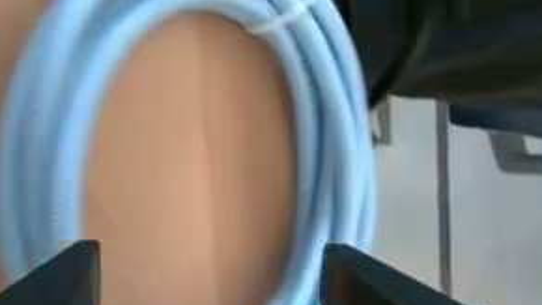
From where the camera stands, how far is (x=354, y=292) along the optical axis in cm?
9.3

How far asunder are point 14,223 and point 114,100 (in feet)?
0.139

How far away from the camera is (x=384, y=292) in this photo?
0.284 ft

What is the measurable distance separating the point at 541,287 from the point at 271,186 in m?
2.776

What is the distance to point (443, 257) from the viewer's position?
2.074m

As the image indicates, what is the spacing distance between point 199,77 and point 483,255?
227.0 centimetres

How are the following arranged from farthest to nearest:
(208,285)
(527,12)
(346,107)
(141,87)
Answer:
(527,12) → (346,107) → (208,285) → (141,87)

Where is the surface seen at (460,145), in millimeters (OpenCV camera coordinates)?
(599, -23, 2117)

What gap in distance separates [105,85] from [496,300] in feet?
8.106

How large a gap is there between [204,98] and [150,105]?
0.066 ft

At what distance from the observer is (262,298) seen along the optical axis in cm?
20.0

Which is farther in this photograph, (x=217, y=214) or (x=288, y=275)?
(x=288, y=275)

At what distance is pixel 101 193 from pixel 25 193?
25 millimetres

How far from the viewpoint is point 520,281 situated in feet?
8.340

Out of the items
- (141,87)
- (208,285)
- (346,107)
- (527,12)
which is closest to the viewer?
(141,87)

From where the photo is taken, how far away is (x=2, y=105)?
5.08 inches

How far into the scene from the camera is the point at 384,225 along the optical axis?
1794mm

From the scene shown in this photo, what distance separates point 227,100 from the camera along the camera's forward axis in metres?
0.183

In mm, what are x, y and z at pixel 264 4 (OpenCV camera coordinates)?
(-3, -43, 181)

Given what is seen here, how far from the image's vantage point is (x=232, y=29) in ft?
0.603

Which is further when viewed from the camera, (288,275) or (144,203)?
(288,275)

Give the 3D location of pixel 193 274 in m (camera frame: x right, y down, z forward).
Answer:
(-0.023, 0.036, 0.176)

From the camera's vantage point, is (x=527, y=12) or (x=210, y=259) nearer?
(x=210, y=259)
